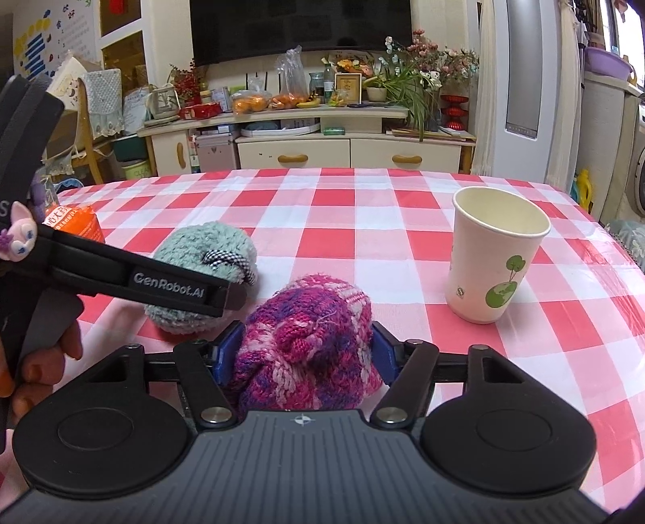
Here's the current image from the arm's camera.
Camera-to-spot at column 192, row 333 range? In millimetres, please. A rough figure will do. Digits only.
198
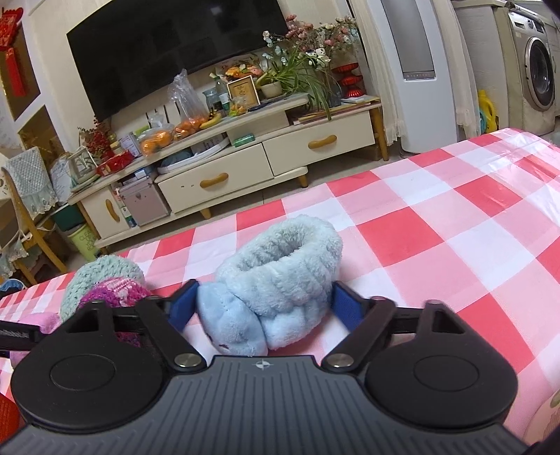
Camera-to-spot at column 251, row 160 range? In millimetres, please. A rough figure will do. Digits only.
1147
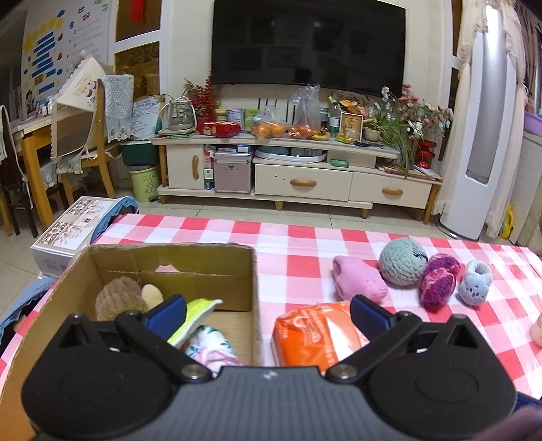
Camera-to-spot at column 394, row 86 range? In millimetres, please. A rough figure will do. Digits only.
1193
